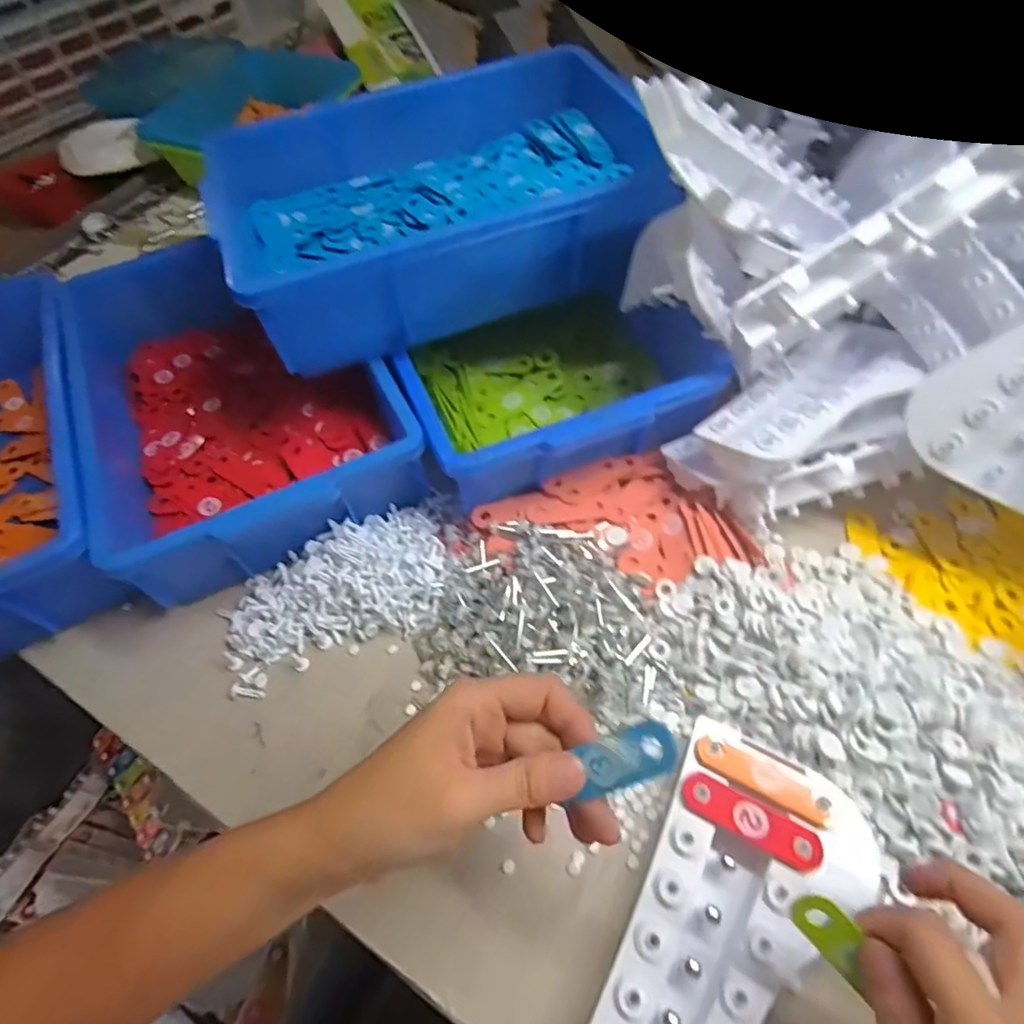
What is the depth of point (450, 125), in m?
0.45
